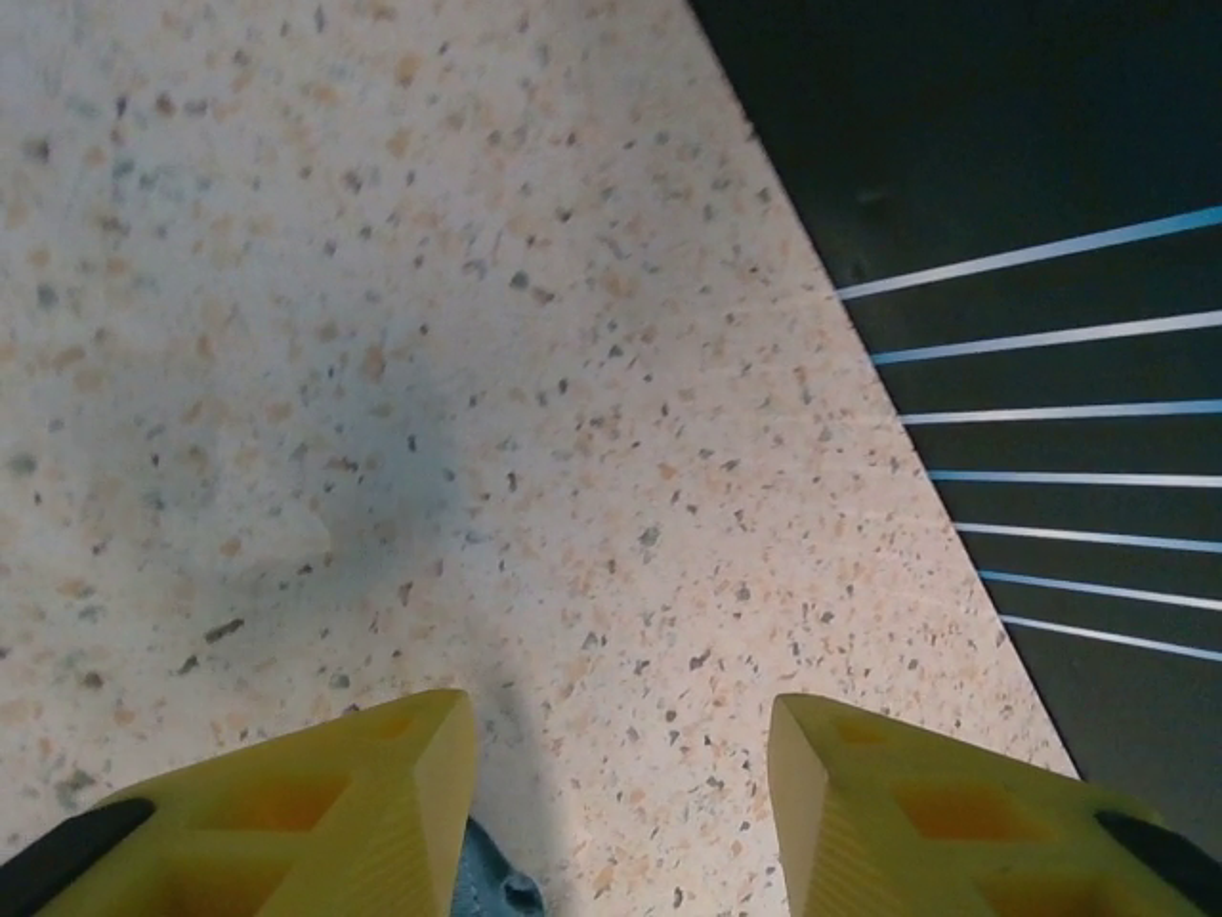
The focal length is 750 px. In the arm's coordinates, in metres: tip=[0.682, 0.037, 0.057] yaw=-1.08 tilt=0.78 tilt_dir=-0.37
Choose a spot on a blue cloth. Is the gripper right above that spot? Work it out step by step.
Blue cloth: pixel (489, 889)
Spot straight below the gripper: (490, 665)
Error right in the image: about -0.004 m
Error up in the image: about -0.033 m
Image right, in the arm's axes = (cos(yaw), sin(yaw)) = (cos(-1.08), sin(-1.08)) = (0.471, -0.882)
Image up, in the arm's axes = (-sin(yaw), cos(yaw)) = (0.882, 0.471)
Move = error right * image right + error up * image up = -0.004 * (0.471, -0.882) + (-0.033) * (0.882, 0.471) = (-0.031, -0.012) m
Target = tip + move = (0.682, 0.037) + (-0.031, -0.012) = (0.651, 0.025) m
Length of the move = sqrt((-0.031)^2 + (-0.012)^2) = 0.033 m
Lined up (within 0.02 m)? 0.033 >= 0.02, so no
